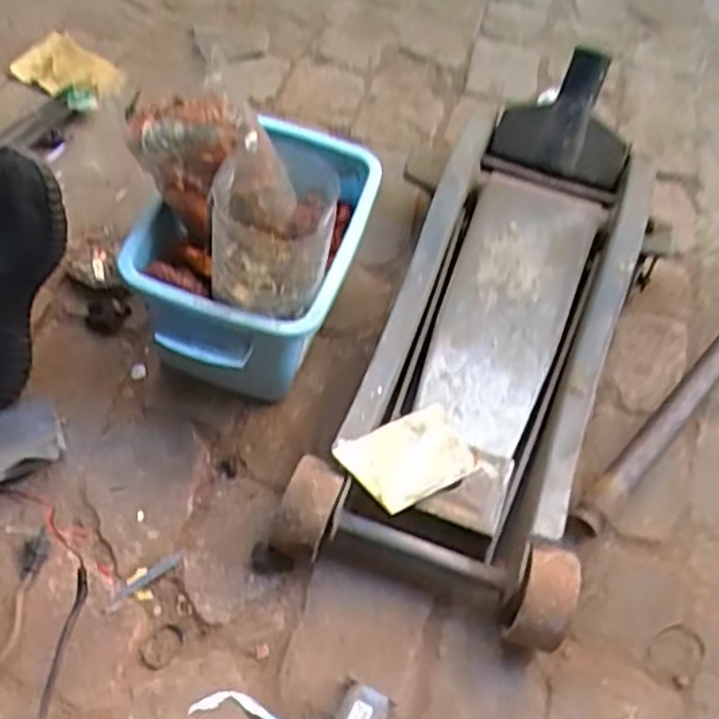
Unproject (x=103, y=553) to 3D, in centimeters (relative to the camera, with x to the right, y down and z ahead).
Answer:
(-24.1, 18.2, 71.0)

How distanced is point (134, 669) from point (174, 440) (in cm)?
22.1

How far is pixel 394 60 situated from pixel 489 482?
0.81 meters

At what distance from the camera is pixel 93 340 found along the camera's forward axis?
823mm

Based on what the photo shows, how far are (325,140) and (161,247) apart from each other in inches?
8.43

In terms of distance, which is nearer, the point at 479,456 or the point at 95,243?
the point at 479,456

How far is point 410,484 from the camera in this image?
0.68 meters

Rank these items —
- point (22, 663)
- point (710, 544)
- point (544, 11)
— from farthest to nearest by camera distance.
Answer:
1. point (544, 11)
2. point (710, 544)
3. point (22, 663)

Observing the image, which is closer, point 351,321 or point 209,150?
point 209,150

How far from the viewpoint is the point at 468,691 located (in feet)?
2.17

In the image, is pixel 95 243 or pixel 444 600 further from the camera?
pixel 95 243

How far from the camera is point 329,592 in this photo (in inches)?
27.83

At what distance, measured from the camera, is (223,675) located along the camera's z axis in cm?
65.6

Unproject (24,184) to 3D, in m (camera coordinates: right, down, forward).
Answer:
(-0.284, -0.149, 0.642)

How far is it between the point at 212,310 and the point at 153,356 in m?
0.18

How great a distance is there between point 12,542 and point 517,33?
110.1 centimetres

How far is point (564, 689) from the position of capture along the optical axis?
2.201 feet

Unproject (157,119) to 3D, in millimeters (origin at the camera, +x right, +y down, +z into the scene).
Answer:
(-173, -205, 649)

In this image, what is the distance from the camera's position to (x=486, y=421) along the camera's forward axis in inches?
29.14

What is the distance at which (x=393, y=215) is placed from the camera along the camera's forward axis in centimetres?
99.7

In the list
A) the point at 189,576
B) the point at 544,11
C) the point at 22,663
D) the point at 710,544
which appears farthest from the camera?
the point at 544,11

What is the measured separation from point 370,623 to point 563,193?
1.636 feet

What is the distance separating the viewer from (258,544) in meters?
0.71
